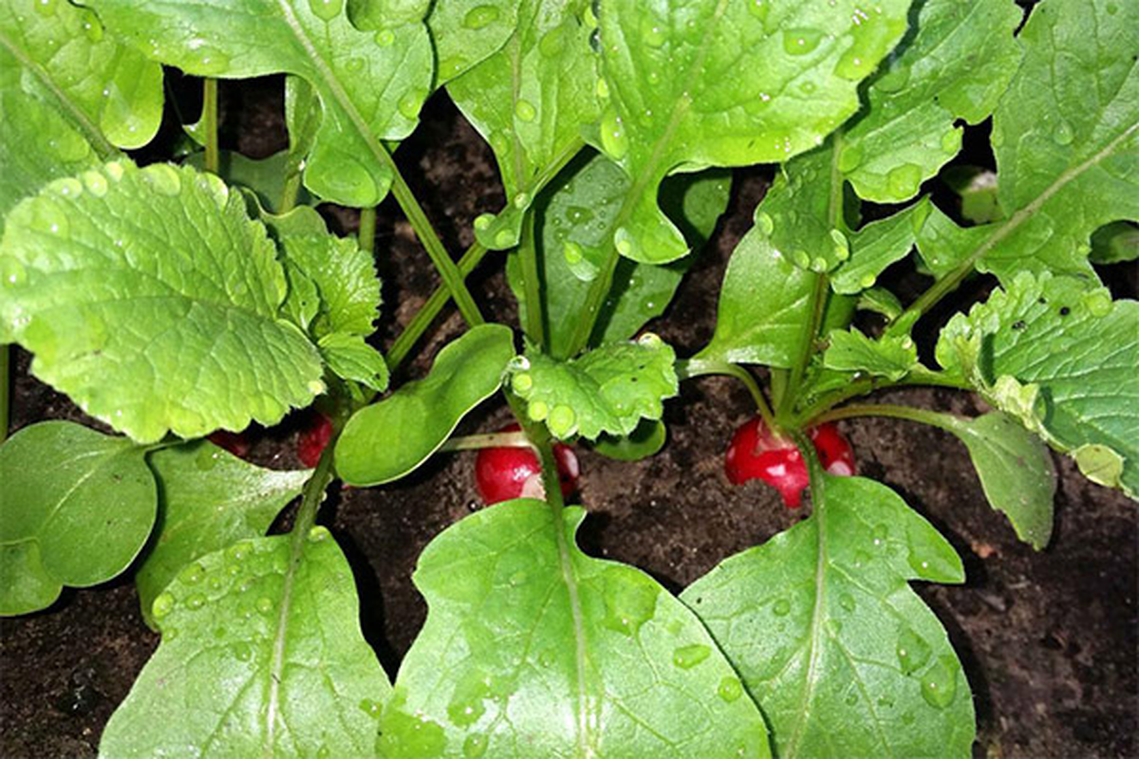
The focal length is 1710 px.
Seen from the camera, the green stem at [431, 243] lies at a depth of 311 mm.
Seen from the camera, the green leaf at [1056, 363] lies at a depth of 286 mm.
Seen from the camera, the red radish at [784, 458] lies at a depth of 341 mm.
Seen from the camera, the point at [619, 74] lies at a depth of 276 mm.
Seen from the camera, the point at [475, 640] lies at a depth of 280 mm.
Seen from the camera, the point at [921, 482] lies at a depth of 357 mm.
Straight-line distance, the green stem at [431, 243] to the point at [475, 640]: 75 mm.
The depth of the point at [431, 646] is 278 mm.
